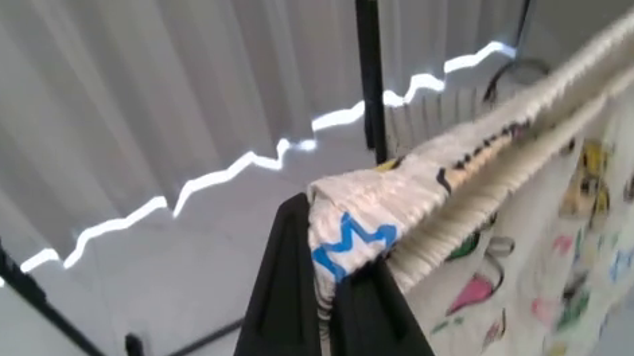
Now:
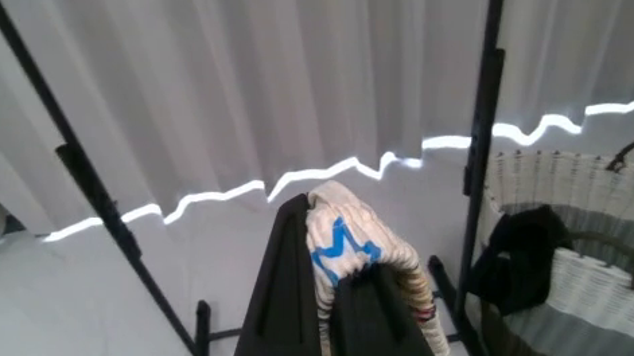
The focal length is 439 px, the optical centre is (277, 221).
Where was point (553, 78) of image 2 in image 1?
[411, 41]
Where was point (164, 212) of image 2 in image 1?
[63, 255]
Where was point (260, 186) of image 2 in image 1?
[162, 203]
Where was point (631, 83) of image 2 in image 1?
[474, 33]
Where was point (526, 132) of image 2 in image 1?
[401, 94]
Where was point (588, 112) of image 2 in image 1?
[446, 68]
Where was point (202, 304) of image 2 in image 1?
[130, 338]
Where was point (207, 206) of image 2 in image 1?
[109, 238]
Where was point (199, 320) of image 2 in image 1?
[131, 355]
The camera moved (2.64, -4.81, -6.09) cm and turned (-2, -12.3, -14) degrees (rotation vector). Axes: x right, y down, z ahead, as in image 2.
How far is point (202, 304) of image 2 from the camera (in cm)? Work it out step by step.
Same point in image 1: (130, 338)
Lens distortion: small
With the camera's turn undone = (130, 338) rotated by (2, 12.3, 14) degrees = (209, 291)
Disparity in y = 291 - 304 = -13 px
Pixels from centre = 291 - 221 = 70 px
Depth = (focal length * move down - pixels from centre * move ahead) / disparity = (439 * (-4.81) - 70 * (-6.09)) / (-13) = (-2111.59 - (-426.3)) / (-13) = -1685.29 / (-13) = 129.6 cm
